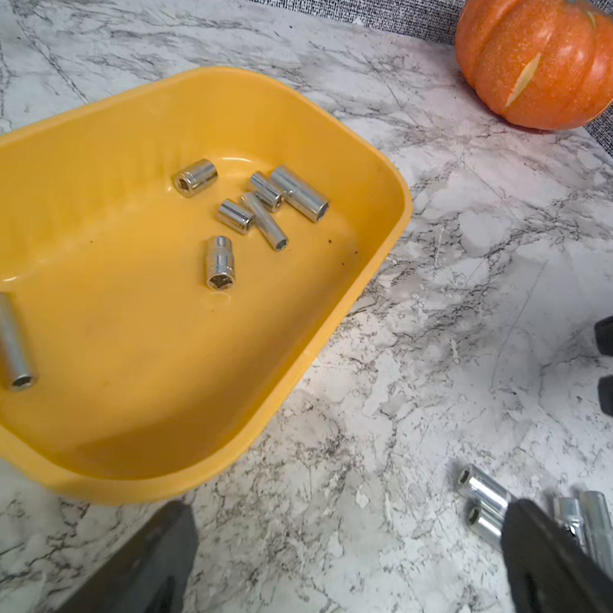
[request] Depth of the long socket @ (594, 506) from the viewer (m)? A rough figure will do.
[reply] 0.23m or so.
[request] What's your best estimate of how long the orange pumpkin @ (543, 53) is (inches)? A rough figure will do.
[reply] That's around 8in.
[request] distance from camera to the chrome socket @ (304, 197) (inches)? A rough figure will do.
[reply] Its depth is about 11in.
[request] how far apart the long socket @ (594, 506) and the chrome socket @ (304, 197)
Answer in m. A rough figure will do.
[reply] I get 0.25m.
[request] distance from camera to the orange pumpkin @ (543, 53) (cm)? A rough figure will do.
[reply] That's 43cm.
